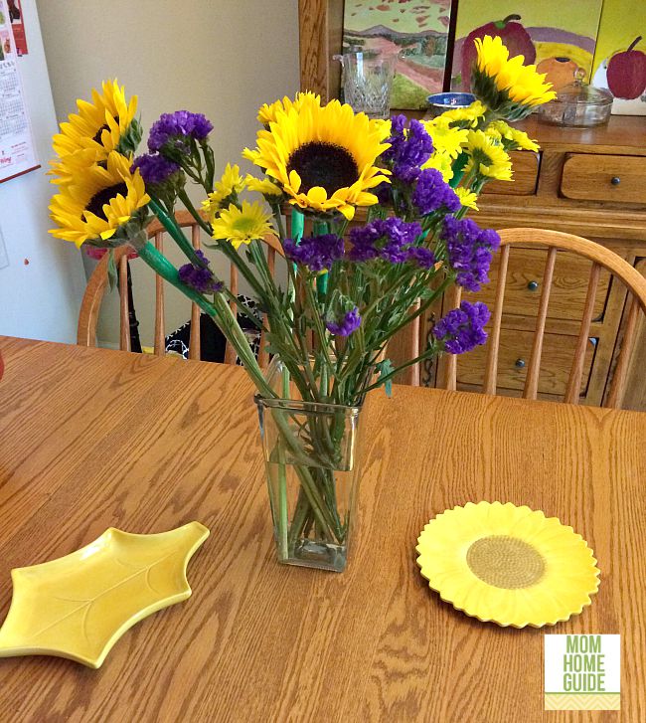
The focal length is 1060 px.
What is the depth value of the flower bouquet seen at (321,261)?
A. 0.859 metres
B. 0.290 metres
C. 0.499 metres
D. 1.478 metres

A

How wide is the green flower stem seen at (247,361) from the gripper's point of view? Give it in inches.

0.4 inches

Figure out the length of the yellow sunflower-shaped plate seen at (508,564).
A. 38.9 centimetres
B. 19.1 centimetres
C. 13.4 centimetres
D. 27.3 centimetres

B

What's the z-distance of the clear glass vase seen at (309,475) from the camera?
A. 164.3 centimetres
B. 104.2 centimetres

B

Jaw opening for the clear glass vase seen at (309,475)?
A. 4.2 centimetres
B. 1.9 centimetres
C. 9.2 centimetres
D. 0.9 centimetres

C

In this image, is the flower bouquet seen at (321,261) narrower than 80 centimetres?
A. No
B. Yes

B

